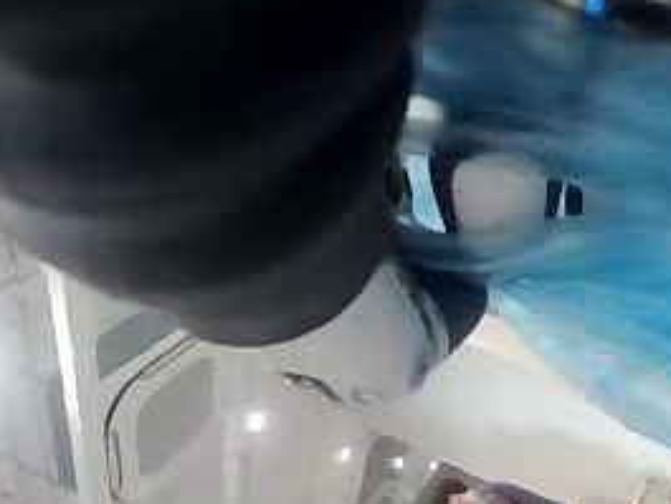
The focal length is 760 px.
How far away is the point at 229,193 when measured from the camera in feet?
0.222

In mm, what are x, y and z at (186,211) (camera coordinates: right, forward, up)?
(-12, 68, 3)

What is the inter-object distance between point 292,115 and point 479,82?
4.7cm

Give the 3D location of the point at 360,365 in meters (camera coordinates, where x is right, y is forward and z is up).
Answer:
(0.003, 0.098, -0.015)

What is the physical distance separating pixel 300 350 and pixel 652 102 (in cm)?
5.5

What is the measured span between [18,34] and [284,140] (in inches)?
0.77

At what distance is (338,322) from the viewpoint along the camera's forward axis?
0.297 ft

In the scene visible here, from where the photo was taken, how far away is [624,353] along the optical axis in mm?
107

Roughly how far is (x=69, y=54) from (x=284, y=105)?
0.015 meters

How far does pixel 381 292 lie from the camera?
0.093 meters

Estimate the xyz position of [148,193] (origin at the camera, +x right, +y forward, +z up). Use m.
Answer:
(-0.014, 0.066, 0.004)

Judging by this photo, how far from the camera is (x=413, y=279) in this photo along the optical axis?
4.02 inches

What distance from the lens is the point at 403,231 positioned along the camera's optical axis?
0.349ft

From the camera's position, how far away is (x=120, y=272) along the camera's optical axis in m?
0.076

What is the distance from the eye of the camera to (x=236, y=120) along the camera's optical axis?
0.205 ft

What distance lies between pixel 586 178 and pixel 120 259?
0.197 feet

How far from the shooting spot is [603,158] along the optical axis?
0.099 metres
